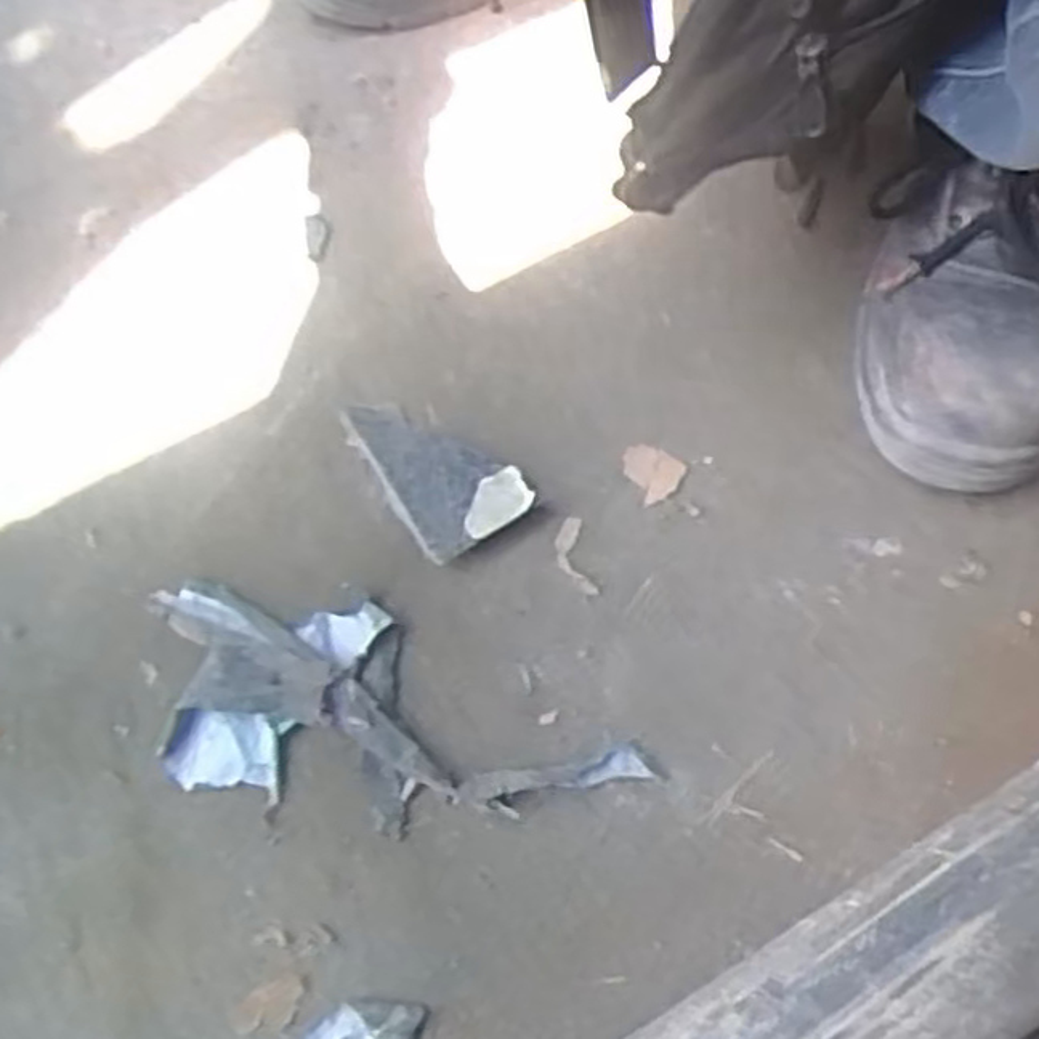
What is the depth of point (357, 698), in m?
0.479
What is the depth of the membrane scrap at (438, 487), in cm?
53.2
